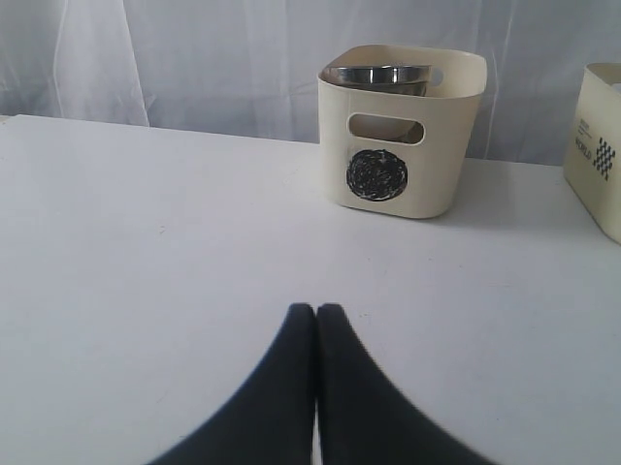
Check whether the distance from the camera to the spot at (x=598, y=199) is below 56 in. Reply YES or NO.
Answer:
YES.
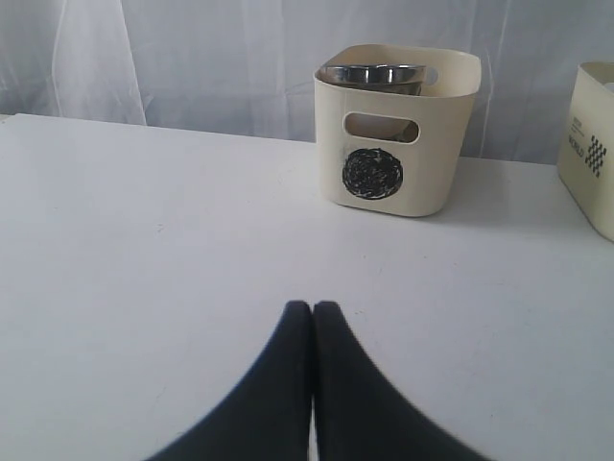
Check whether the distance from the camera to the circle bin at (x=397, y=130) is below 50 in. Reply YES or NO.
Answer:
YES.
